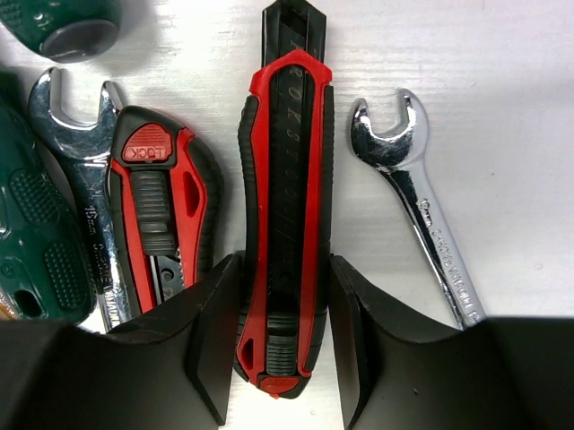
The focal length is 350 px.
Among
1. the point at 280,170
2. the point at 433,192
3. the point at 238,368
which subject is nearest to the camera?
the point at 238,368

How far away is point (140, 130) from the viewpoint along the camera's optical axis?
0.117 metres

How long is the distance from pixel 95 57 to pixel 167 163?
0.152ft

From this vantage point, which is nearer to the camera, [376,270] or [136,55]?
[136,55]

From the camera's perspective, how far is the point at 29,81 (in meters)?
0.124

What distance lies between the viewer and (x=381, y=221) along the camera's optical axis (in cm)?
14.6

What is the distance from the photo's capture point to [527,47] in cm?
12.5

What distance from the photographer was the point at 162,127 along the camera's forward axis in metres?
0.117

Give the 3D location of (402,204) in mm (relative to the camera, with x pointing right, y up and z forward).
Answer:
(48, 4, 143)

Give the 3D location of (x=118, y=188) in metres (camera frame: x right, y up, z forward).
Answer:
(-0.057, 0.009, 0.122)

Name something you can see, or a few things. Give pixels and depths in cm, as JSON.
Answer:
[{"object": "red-and-black utility knife", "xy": [287, 179], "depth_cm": 12.2}, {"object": "silver wrench", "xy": [413, 206], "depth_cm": 14.0}]

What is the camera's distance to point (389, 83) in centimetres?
12.8

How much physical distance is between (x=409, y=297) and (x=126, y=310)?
0.403ft

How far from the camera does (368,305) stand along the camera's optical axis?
0.086 metres

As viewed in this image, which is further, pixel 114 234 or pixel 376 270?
pixel 376 270

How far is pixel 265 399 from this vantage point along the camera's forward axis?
0.577 feet

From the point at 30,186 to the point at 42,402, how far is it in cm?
11.2

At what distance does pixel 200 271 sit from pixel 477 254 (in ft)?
0.383
